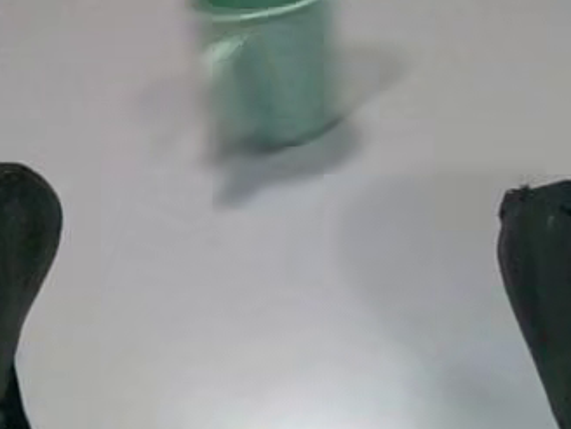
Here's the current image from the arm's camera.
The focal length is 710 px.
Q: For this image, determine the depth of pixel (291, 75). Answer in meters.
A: About 0.351 metres.
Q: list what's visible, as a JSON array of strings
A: ["pale green cup", "left dark gripper finger", "right dark gripper finger", "whitish surface"]
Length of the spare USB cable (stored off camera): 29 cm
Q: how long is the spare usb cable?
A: 29 cm
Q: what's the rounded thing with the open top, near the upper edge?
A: It looks like a pale green cup or mug, partly cut off by the top of the frame.
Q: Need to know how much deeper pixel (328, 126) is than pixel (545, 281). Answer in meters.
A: About 0.290 metres.
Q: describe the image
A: A slightly blurry wrist-camera view of a pale green cup on a plain whitish surface, with dark gripper fingers at the left and right edges.
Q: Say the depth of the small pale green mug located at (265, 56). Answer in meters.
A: About 0.341 metres.
